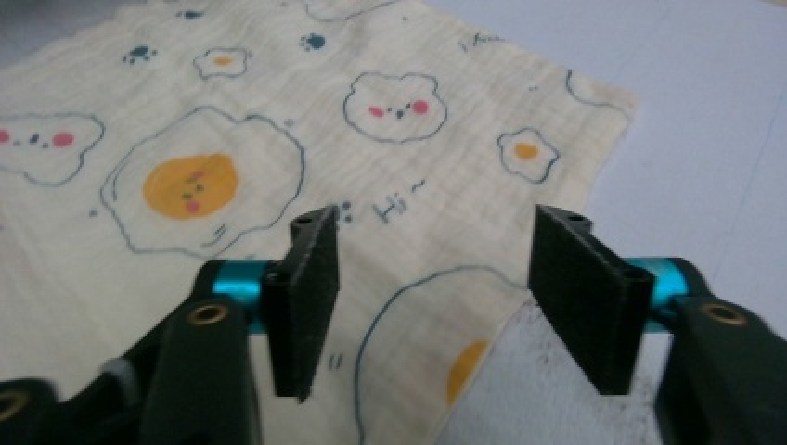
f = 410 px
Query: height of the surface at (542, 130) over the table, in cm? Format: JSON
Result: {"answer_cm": 0.0}
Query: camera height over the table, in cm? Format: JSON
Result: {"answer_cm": 12.9}
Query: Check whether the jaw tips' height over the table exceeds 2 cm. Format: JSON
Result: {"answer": true}
